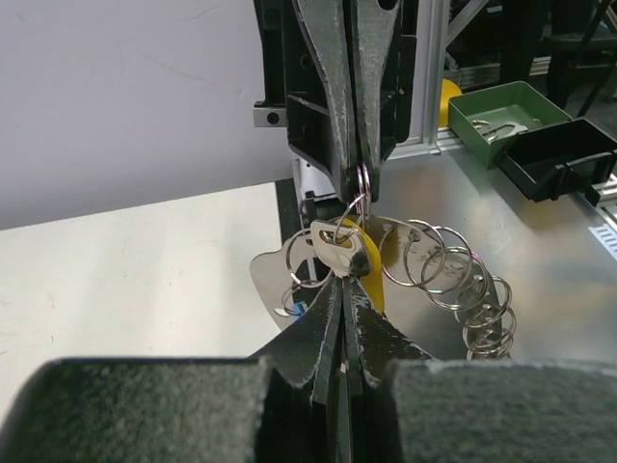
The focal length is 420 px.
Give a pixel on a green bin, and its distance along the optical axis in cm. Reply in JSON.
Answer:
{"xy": [505, 108], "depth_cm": 90.9}

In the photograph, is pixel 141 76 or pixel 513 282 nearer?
pixel 513 282

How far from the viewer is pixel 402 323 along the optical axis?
568 millimetres

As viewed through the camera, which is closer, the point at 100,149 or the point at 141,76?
the point at 141,76

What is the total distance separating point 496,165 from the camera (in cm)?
76.2

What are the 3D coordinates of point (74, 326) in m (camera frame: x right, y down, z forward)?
(-0.343, 0.140, 0.647)

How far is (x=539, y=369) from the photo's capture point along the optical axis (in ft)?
0.104

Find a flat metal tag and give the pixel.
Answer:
(266,275)

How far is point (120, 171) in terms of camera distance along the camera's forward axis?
846 millimetres

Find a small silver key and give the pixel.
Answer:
(333, 244)

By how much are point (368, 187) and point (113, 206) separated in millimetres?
867

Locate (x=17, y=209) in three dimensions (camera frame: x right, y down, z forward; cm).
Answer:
(-56.9, -4.2, 87.6)

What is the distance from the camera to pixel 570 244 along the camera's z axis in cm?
62.6

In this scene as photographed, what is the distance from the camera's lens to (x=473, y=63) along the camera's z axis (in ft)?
7.684

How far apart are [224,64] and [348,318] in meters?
0.720

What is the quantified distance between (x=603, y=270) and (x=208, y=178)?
0.727m

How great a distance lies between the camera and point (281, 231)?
735mm

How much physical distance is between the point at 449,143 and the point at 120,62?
0.626 metres

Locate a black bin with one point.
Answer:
(563, 155)

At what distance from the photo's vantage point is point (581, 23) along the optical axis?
5.121ft

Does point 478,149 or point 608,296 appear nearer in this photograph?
point 608,296
